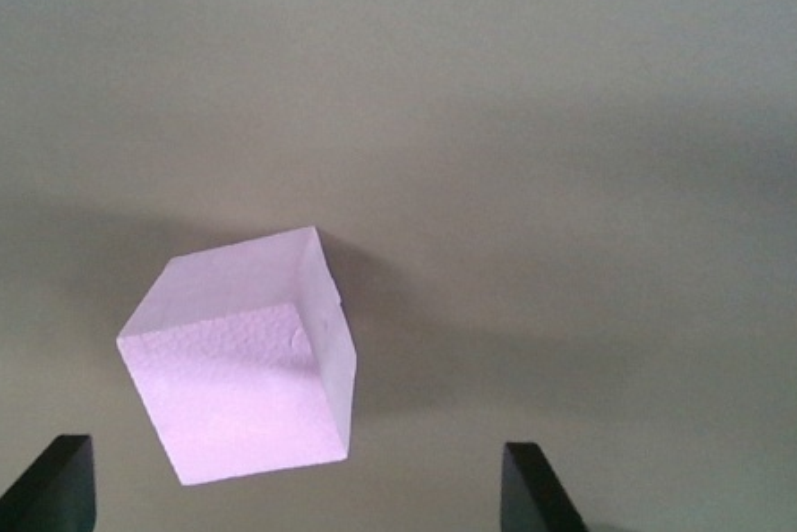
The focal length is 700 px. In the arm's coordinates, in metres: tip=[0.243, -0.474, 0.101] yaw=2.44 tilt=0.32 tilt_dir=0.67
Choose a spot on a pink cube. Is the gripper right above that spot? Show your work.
Pink cube: at (242, 359)
Spot straight below the gripper: (319, 345)
Offset right in the picture ~ -0.023 m
Offset up in the picture ~ 0.000 m
Picture right, in the arm's axes = (cos(yaw), sin(yaw)) = (cos(2.44), sin(2.44)) = (-0.764, 0.645)
Picture up, in the arm's axes = (-sin(yaw), cos(yaw)) = (-0.645, -0.764)
Move = offset right * picture right + offset up * picture up = -0.023 * (-0.764, 0.645) + 0.000 * (-0.645, -0.764) = (0.018, -0.015) m
New position = tip + move = (0.243, -0.474) + (0.018, -0.015) = (0.261, -0.489) m
Distance to move = sqrt(0.018**2 + (-0.015)**2) = 0.023 m
Lined up (within 0.02 m)? 0.023 >= 0.02, so no
